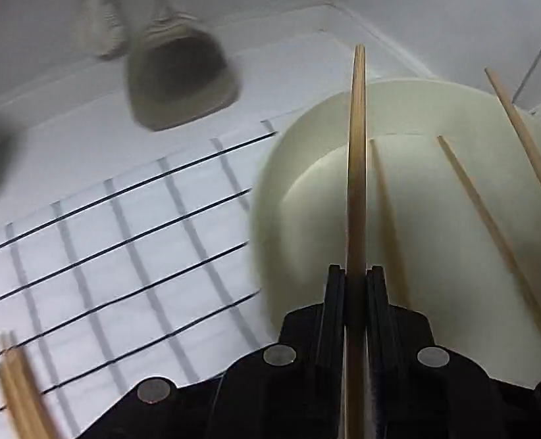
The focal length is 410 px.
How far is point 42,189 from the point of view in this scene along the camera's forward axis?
31.7cm

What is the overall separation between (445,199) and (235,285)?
0.17 metres

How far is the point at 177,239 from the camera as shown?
295mm

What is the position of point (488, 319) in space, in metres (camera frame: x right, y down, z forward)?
(0.146, 0.073, 0.244)

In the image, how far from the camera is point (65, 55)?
0.33m

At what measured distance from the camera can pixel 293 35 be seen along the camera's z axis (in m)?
0.45

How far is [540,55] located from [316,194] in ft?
0.72

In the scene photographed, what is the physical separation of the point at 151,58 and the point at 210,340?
8.54 inches

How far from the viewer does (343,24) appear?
0.43m

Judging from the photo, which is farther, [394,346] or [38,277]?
[38,277]

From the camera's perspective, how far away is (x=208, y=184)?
0.31 metres

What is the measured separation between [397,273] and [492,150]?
0.16 metres

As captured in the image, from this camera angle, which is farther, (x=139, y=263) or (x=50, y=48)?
(x=50, y=48)

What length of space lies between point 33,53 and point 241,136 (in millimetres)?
219

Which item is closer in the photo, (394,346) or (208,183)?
(394,346)

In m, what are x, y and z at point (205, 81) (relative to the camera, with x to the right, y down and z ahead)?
(-0.059, -0.117, 0.333)

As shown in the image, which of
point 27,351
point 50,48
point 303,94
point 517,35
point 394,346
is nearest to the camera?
point 394,346

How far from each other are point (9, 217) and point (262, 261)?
24.0cm

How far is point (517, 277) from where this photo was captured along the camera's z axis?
0.26 meters

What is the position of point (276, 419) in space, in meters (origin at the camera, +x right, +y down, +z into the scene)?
(-0.001, 0.036, 0.067)

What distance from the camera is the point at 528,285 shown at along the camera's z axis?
252 millimetres

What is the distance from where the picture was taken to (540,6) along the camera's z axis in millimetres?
230

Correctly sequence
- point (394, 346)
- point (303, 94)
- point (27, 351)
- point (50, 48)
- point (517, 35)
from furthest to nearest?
point (303, 94) → point (50, 48) → point (517, 35) → point (27, 351) → point (394, 346)
